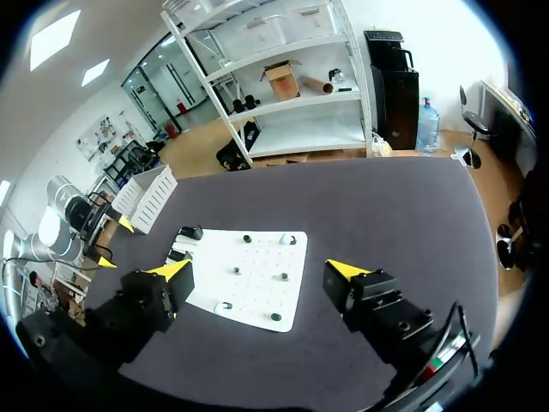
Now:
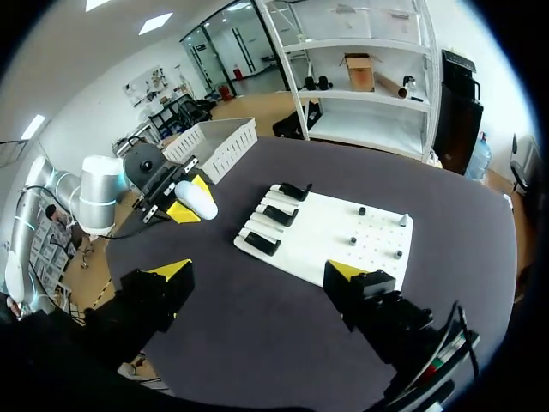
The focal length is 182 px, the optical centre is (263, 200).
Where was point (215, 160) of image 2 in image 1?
[140, 213]
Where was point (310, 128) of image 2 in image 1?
[249, 149]
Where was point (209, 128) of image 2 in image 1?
[143, 179]
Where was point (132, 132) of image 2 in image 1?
[91, 188]
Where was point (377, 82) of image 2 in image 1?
[302, 86]
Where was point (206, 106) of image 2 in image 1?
[155, 148]
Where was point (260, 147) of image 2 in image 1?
[179, 191]
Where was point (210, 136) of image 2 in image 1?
[145, 186]
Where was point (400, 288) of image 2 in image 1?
[292, 312]
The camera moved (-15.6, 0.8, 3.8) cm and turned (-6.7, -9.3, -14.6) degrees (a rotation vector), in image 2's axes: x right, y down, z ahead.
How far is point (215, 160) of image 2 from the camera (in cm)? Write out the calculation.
Same point in image 1: (140, 213)
Lens distortion: too large to triangulate
Depth ≈ 45.5 cm
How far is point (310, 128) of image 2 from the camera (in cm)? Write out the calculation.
Same point in image 1: (249, 149)
Lens distortion: too large to triangulate
Depth ≈ 164.5 cm
